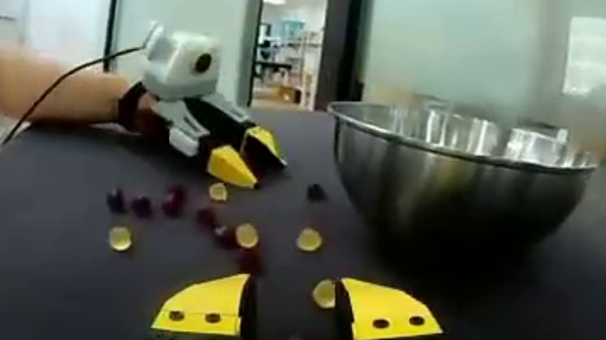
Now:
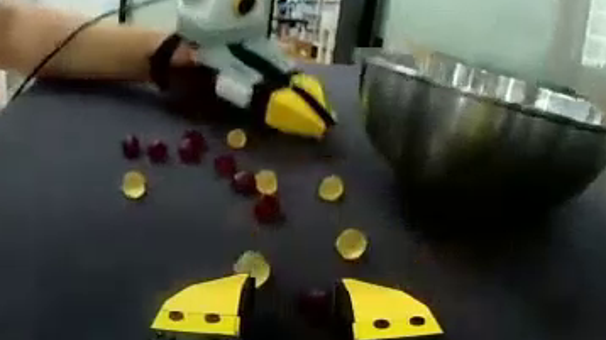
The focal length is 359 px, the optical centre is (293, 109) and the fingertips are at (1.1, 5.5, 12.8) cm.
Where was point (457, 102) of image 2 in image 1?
[427, 159]
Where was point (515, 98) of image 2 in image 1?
[487, 146]
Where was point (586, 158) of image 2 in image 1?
[554, 203]
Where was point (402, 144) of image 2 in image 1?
[375, 199]
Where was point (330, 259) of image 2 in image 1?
[308, 307]
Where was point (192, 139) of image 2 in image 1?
[175, 193]
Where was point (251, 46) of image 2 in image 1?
[209, 100]
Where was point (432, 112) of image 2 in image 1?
[402, 169]
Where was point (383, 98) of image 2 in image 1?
[356, 154]
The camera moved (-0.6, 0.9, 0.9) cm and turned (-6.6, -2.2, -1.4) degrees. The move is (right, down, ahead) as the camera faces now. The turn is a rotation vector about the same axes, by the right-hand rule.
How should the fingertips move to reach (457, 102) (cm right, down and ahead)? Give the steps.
Match in image 1: (427, 159)
Lens distortion: too large to triangulate
Depth by eye ≈ 15.3 cm
Right of the camera ≈ 7.5 cm
Down from the camera ≈ -0.4 cm
Offset = (right, down, depth) - fingertips = (7.5, -0.4, 15.3) - (1.1, 5.5, 12.8) = (6.4, -5.9, 2.5) cm
Would closing now pinch that exact spot? no
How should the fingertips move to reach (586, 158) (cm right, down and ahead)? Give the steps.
Match in image 1: (554, 203)
Lens distortion: too large to triangulate
Depth by eye ≈ 13.3 cm
Right of the camera ≈ 14.5 cm
Down from the camera ≈ 2.4 cm
Offset = (right, down, depth) - fingertips = (14.5, 2.4, 13.3) - (1.1, 5.5, 12.8) = (13.4, -3.1, 0.5) cm
Would closing now pinch that exact spot? no
